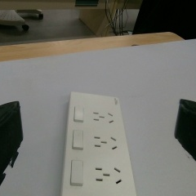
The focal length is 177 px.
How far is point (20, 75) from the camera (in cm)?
34.3
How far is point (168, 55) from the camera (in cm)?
51.2
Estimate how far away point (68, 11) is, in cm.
234.6
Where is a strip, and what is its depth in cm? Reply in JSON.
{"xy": [95, 149], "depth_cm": 22.9}
